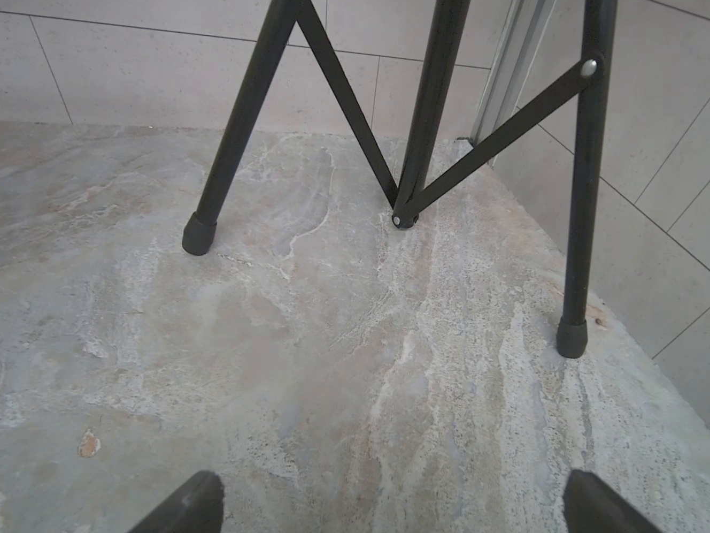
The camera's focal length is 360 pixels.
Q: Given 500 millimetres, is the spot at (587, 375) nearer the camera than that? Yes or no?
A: Yes
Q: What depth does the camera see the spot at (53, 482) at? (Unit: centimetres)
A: 17
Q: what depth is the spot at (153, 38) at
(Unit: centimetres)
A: 36
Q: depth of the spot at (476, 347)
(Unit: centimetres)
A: 23
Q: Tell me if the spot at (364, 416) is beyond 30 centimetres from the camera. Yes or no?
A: No
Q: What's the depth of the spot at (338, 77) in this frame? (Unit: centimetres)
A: 22
